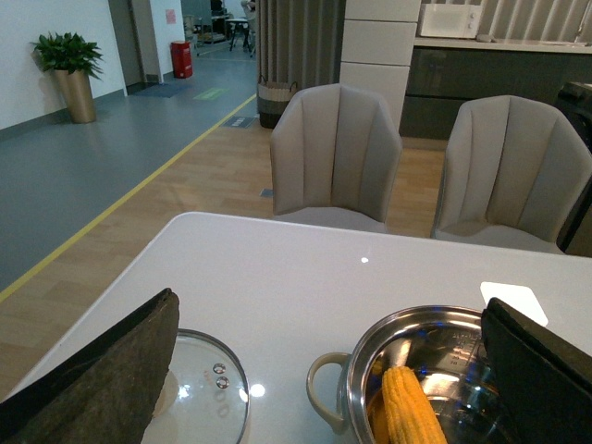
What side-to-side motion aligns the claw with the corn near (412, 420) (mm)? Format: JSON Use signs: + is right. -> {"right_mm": 95}
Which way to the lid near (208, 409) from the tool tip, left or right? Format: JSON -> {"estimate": "left"}
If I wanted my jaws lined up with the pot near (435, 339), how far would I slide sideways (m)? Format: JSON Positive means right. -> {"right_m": 0.146}
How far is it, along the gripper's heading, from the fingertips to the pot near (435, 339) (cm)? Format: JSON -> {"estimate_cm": 21.3}
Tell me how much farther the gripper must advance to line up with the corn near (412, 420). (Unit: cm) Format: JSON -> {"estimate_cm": 11.9}
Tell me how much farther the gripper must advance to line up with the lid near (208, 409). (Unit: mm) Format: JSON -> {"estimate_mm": 200}
